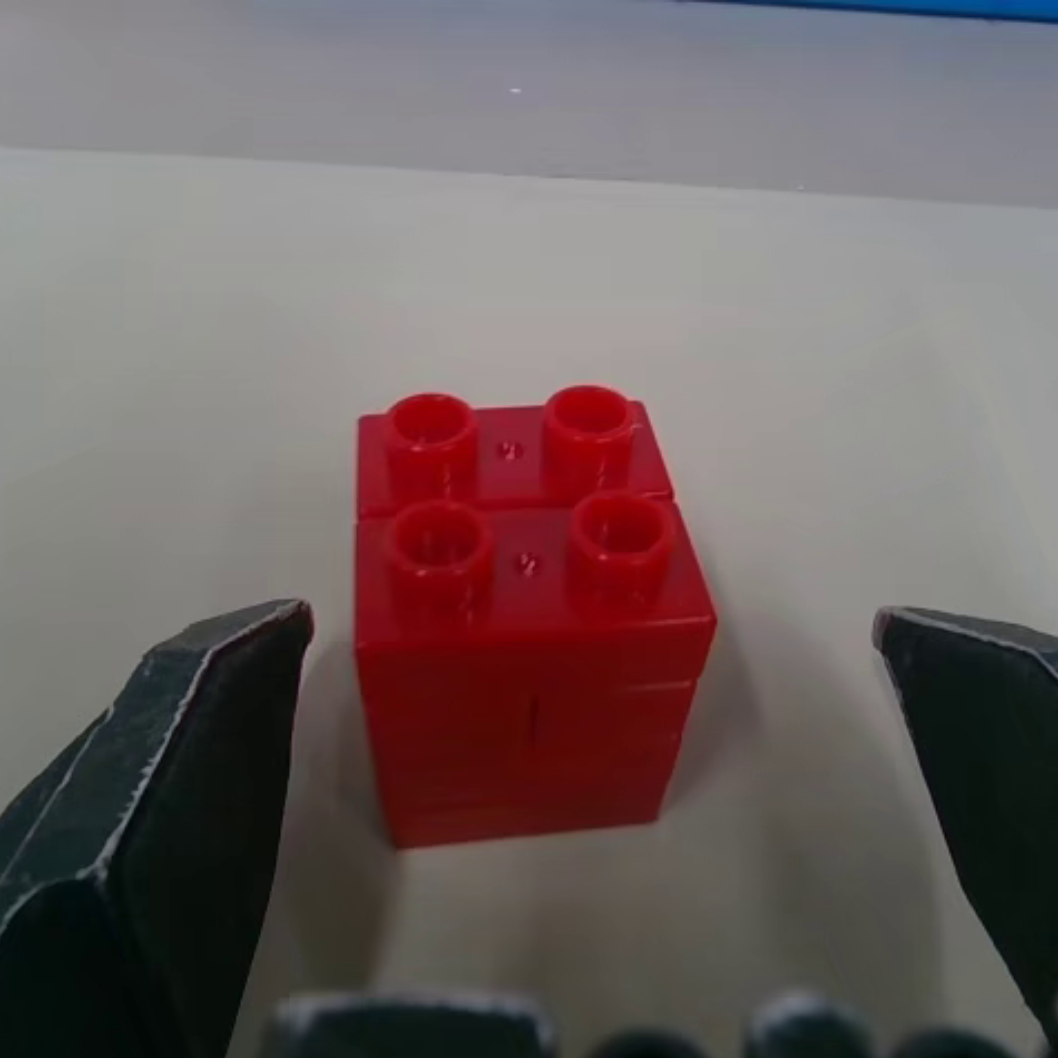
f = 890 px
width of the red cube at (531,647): 3.3 cm
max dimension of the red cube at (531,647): 4.8 cm
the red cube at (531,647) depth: 8.1 cm
